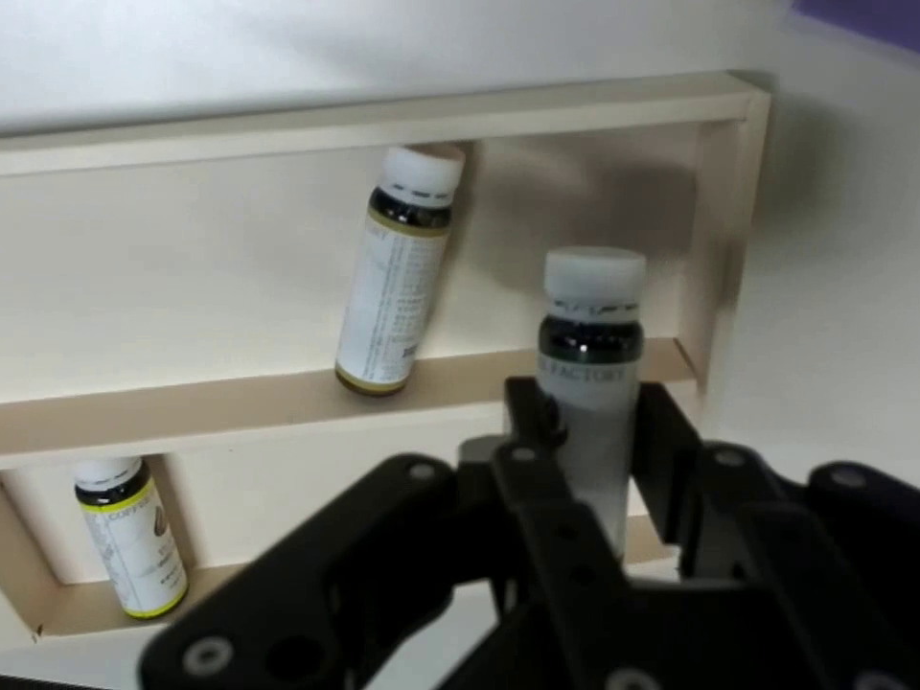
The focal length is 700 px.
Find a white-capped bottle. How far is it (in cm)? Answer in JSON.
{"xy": [592, 338], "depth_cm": 15.7}
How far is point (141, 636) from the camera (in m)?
0.306
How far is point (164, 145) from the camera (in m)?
0.173
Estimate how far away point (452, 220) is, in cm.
21.2
